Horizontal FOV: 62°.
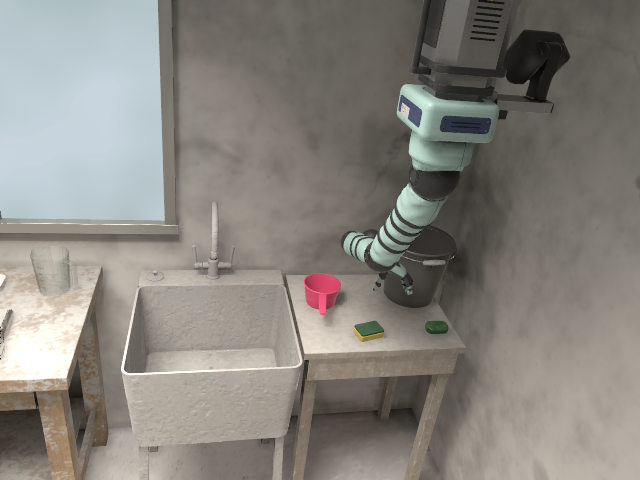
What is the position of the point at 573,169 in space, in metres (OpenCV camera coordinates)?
(0.750, -0.209, 1.581)

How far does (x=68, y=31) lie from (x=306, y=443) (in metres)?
1.662

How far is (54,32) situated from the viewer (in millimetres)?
1652

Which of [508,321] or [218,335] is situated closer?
[508,321]

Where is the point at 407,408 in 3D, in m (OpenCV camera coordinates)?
(0.456, 0.877, 2.782)

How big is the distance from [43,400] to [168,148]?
895mm

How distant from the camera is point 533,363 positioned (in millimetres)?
1765

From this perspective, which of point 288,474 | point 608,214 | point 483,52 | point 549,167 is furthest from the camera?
point 288,474

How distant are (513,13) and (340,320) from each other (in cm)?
125.5

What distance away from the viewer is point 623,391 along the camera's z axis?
4.550 ft

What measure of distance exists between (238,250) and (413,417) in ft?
4.328

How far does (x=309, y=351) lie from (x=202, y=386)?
0.374 meters

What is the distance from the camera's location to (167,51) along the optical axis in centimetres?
170.8

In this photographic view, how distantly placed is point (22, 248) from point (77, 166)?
0.402 metres

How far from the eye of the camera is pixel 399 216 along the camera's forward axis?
1313 mm

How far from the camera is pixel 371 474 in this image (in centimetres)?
240.3

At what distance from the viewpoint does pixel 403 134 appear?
6.689 ft

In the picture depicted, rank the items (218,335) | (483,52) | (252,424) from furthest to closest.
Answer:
(218,335), (252,424), (483,52)

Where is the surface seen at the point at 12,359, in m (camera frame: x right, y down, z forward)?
(-0.907, 0.352, 1.576)

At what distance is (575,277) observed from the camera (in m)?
1.569

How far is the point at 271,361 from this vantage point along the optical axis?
2.177 m

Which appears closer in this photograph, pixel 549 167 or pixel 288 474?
pixel 549 167
